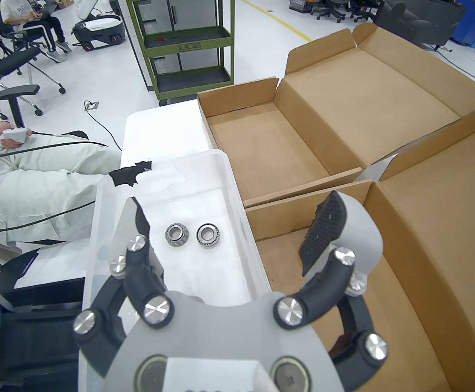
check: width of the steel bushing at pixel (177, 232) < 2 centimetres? No
